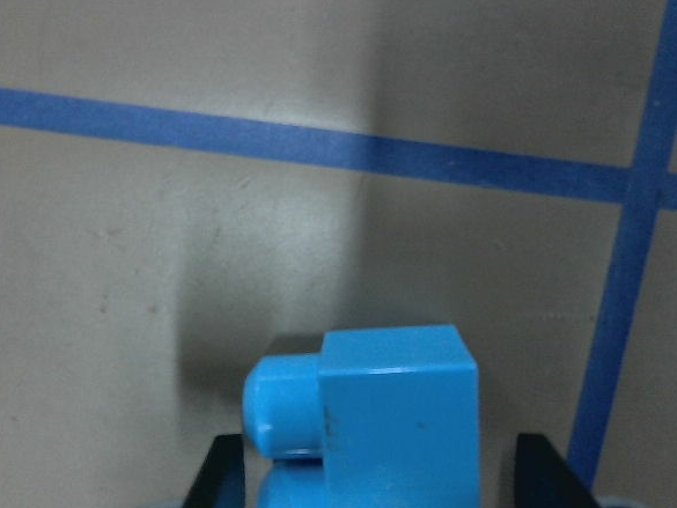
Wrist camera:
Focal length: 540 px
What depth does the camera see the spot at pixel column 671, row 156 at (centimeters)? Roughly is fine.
~14cm
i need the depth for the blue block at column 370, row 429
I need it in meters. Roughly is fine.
~0.13m
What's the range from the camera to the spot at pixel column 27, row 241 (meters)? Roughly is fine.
~0.15m
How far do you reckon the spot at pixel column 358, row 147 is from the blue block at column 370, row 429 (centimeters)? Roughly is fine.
~7cm
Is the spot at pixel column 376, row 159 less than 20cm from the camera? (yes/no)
yes
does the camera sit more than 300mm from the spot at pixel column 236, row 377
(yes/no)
no
